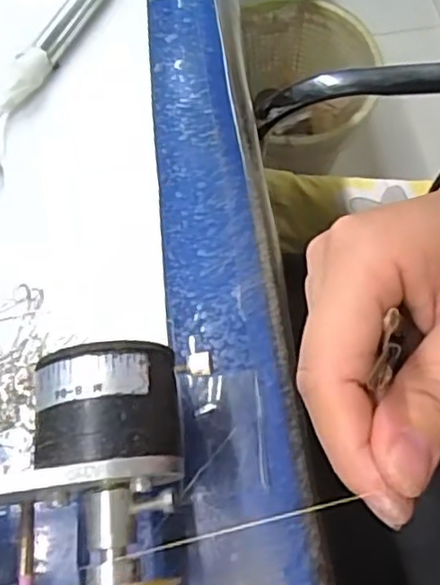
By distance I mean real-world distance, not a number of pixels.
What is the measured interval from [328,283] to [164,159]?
0.149m

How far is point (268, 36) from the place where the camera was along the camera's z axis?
0.973 metres

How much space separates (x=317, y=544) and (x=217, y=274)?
112 millimetres

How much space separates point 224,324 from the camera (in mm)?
282

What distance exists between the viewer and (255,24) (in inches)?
37.94

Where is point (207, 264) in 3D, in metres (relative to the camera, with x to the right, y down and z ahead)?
(-0.005, -0.014, 0.291)

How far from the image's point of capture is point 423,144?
94.4 cm

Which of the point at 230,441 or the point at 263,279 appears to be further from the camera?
the point at 263,279

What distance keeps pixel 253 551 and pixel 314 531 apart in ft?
0.080

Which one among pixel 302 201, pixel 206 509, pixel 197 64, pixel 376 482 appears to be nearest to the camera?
pixel 376 482

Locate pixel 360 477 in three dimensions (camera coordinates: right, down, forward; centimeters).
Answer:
(3.8, 4.8, 18.1)

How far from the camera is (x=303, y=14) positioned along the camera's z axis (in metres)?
0.963

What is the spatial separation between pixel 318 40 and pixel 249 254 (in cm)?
82.2

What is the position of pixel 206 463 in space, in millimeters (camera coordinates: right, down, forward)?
(-4, 63, 261)

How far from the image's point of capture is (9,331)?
0.285 m

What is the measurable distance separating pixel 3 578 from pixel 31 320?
0.308ft

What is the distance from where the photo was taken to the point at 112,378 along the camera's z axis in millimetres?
212

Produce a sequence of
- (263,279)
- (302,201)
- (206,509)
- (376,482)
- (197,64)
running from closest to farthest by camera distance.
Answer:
(376,482)
(206,509)
(263,279)
(197,64)
(302,201)

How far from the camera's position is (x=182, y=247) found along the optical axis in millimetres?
295

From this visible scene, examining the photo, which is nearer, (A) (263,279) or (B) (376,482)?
(B) (376,482)

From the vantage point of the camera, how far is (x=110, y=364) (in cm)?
21.3

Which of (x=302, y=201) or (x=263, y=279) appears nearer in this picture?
(x=263, y=279)
